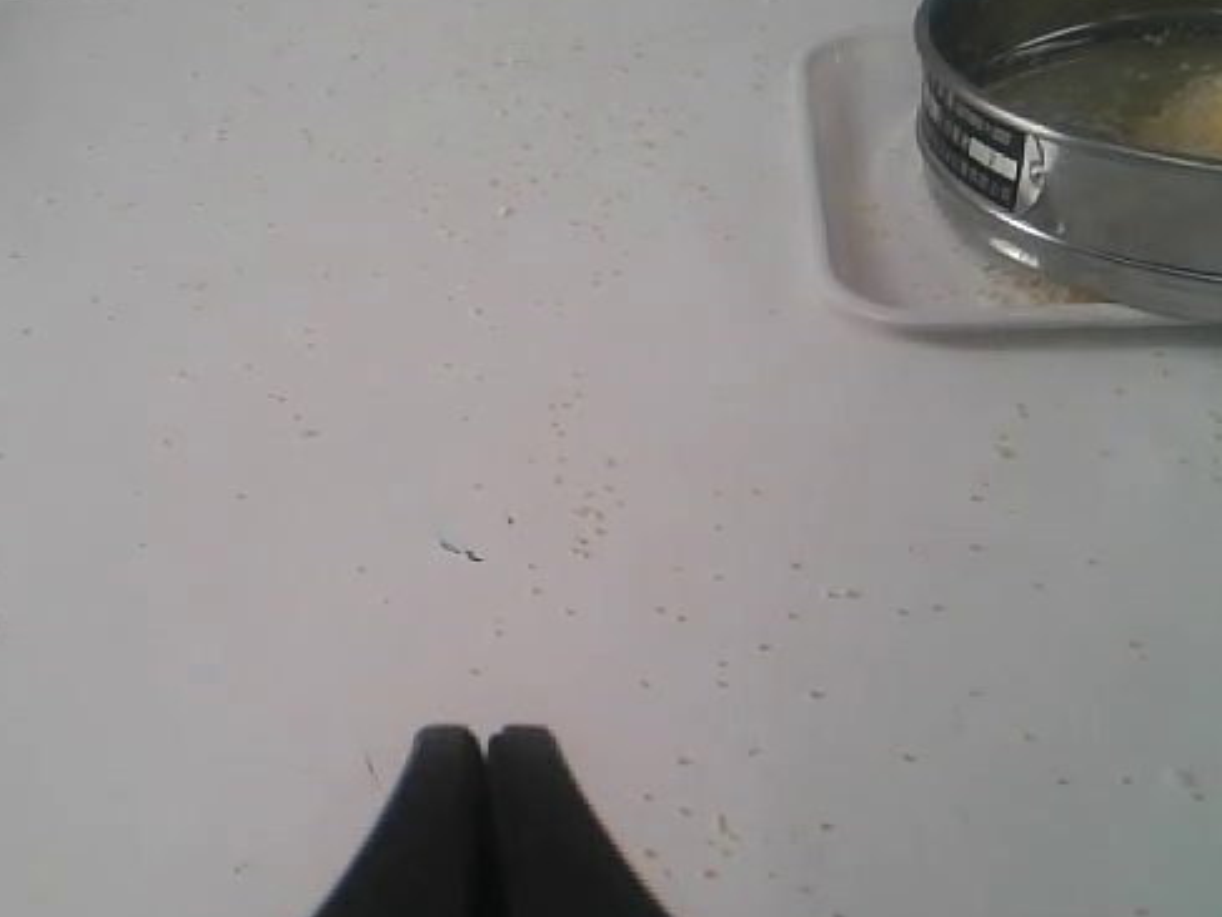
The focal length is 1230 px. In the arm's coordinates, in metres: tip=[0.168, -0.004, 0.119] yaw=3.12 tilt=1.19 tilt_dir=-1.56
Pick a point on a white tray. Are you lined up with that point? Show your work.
White tray: at (895, 266)
Where the gripper would land if lowered straight down: below the image
Error right in the image ≈ 0.128 m
Error up in the image ≈ 0.279 m
Image right, in the arm's axes = (cos(yaw), sin(yaw)) = (cos(3.12), sin(3.12)) = (-1.000, 0.022)
Image up, in the arm's axes = (-sin(yaw), cos(yaw)) = (-0.022, -1.000)
Move = error right × image right + error up × image up = 0.128 × (-1.000, 0.022) + 0.279 × (-0.022, -1.000) = (-0.134, -0.276) m
New position = tip + move = (0.168, -0.004) + (-0.134, -0.276) = (0.034, -0.280) m
Distance to move = √((-0.134)² + (-0.276)²) = 0.307 m
Lined up (within 0.02 m)? 0.307 ≥ 0.02, so no
